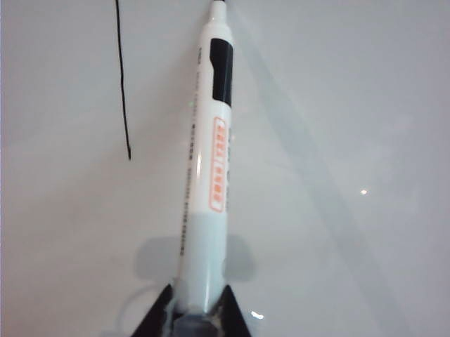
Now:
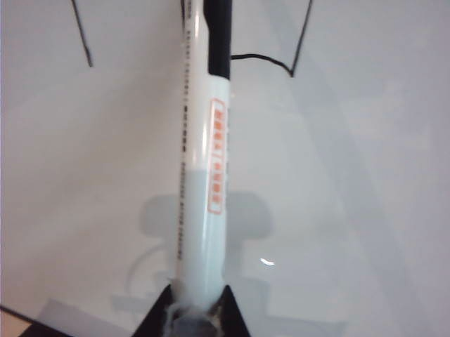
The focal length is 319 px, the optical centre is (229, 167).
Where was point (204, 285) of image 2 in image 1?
moved
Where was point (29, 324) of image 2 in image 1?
out of view
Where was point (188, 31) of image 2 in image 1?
moved
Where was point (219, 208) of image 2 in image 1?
moved
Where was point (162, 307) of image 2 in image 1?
on the gripper
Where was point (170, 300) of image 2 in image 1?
on the gripper
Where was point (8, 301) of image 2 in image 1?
out of view
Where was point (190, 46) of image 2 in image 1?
moved
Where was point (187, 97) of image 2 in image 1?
moved
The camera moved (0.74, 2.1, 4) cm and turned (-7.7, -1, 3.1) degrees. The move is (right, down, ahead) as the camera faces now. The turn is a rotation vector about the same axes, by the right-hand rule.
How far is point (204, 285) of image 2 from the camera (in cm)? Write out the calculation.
Same point in image 1: it moved, so can't triangulate
Estimated depth ≈ 9.0 cm
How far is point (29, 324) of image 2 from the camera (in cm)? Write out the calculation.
Same point in image 1: out of view, so can't triangulate
Estimated depth ≈ 45.5 cm
